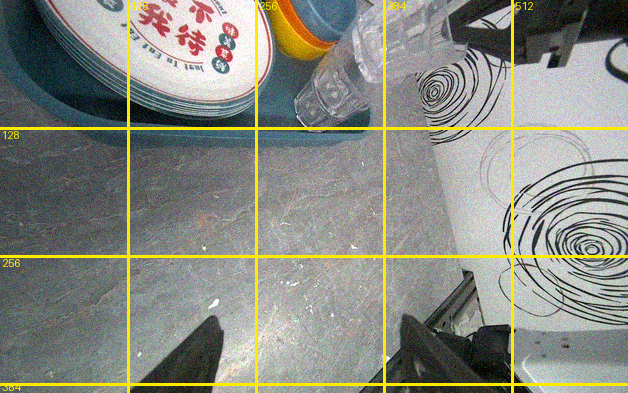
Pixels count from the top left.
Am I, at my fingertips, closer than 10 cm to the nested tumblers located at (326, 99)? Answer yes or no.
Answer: No
